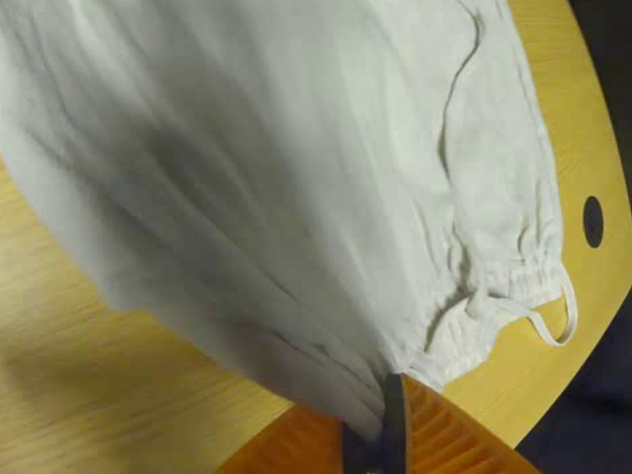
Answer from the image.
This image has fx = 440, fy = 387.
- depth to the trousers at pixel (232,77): 0.156 m
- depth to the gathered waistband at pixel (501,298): 0.241 m
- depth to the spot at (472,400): 0.248 m
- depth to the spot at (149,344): 0.149 m
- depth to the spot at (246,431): 0.166 m
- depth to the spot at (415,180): 0.208 m
